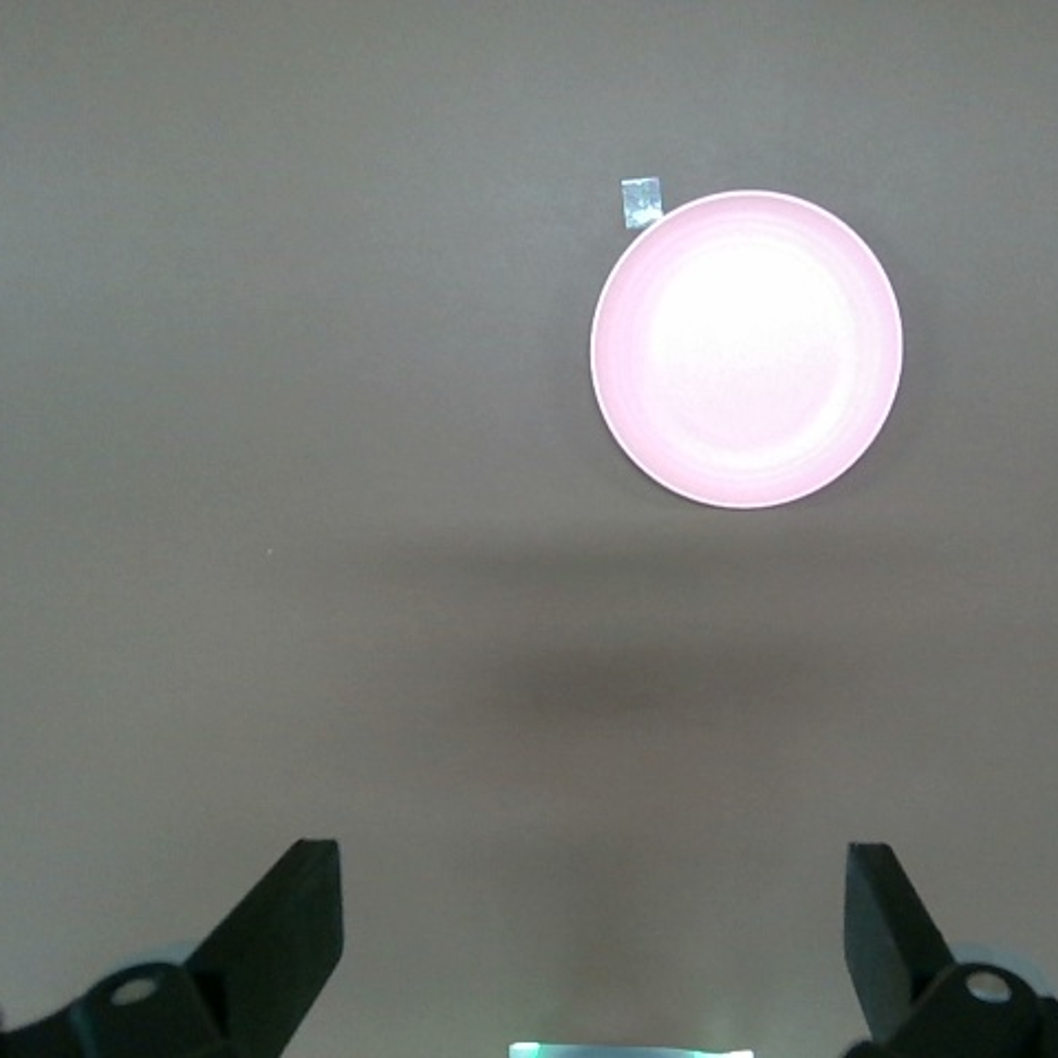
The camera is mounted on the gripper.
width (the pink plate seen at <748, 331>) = 19.7cm
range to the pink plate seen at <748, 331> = 55.6cm
